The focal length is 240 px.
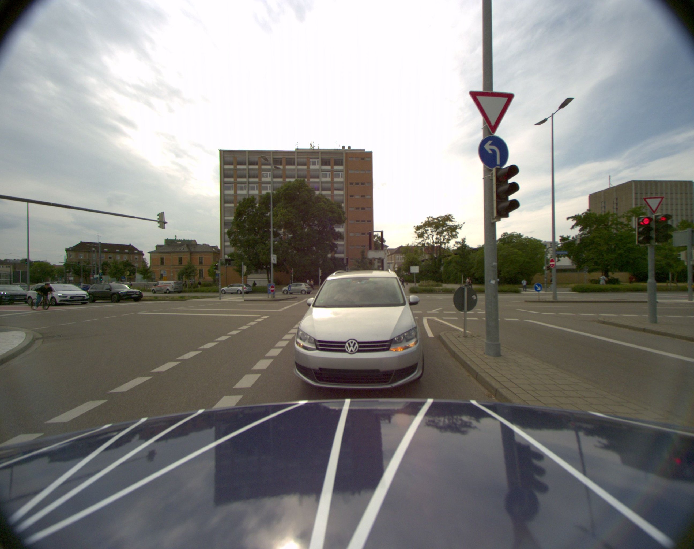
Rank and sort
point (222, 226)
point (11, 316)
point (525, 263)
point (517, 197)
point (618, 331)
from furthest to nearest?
point (222, 226)
point (525, 263)
point (11, 316)
point (618, 331)
point (517, 197)

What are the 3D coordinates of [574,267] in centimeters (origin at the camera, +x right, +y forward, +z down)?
(4471, 4814, -198)

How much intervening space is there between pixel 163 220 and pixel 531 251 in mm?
39656

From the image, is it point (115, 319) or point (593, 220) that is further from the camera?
point (593, 220)

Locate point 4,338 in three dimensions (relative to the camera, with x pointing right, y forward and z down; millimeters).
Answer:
(-10773, 7627, 1901)

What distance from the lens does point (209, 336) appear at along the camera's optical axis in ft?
23.8

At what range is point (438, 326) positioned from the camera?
8.15 metres

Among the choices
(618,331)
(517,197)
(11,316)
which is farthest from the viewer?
(11,316)

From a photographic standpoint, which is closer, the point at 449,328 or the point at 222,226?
the point at 449,328

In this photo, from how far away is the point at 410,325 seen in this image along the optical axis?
11.1 feet

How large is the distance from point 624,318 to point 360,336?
12276 mm

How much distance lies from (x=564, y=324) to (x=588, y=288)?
27469 millimetres

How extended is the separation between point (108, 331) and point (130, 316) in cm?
362

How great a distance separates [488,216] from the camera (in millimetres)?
4106

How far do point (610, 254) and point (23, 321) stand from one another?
187 feet

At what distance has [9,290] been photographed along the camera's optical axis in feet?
69.5

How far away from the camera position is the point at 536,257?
31.4m

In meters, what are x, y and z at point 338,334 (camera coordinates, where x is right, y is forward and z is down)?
(-0.14, 3.21, 0.76)

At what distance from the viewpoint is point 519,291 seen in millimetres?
28217

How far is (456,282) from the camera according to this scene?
157 ft

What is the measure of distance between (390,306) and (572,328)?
270 inches

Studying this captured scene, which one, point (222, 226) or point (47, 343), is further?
point (222, 226)

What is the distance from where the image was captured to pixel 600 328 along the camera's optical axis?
25.0 feet
